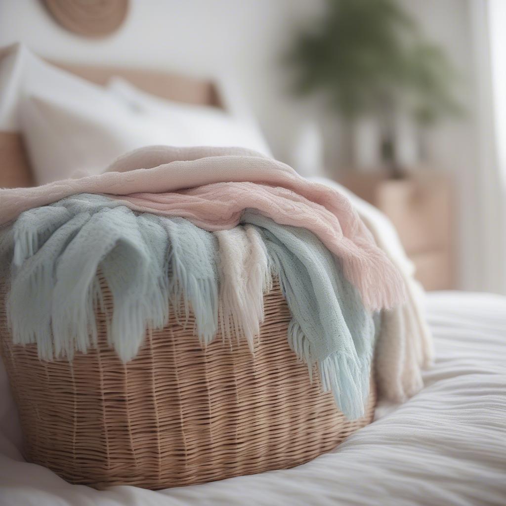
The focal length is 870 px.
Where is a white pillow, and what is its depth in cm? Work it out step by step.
Pixel: (191, 120)
Opposite edges: (108, 86), (271, 153)
Span in pixels = sqrt((271 - 108)^2 + (153 - 86)^2) = 176 px
Real span ≈ 48.0 cm
Depth = focal length * real span / span in pixels = 870 * 48.0 / 176 = 237.3 cm
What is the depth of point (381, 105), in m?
3.159
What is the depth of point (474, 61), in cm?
300.1
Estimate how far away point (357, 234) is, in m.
1.682
